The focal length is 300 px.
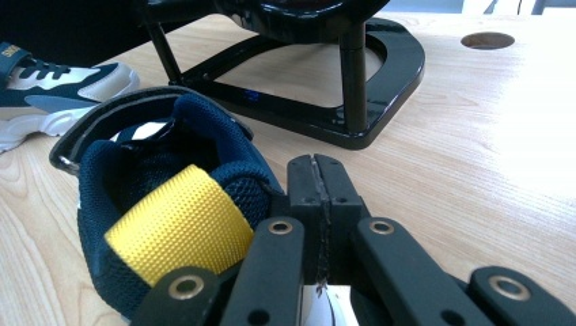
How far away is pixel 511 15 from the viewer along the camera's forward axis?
1.172 feet

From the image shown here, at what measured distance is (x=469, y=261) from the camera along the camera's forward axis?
14.9 centimetres

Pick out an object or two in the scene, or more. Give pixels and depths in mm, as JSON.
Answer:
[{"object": "black rack", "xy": [355, 86], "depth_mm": 199}]

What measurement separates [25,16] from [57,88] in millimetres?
751

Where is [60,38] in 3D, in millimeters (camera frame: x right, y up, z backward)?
(-659, 360, -852)

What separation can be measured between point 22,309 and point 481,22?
508 millimetres

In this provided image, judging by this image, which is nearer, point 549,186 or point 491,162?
point 549,186

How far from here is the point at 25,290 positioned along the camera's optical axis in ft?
0.608

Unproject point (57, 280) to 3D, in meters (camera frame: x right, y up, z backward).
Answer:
(-0.146, -0.075, -0.186)

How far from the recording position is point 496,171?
7.38 inches

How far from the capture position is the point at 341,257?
78 millimetres

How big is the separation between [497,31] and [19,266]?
1.623ft

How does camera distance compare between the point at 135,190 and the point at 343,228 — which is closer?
the point at 343,228

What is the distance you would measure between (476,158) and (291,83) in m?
0.199

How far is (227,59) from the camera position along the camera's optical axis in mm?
394

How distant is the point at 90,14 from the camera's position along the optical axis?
2.945ft

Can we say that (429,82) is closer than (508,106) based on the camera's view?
No

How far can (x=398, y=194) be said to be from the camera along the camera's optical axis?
0.617 feet
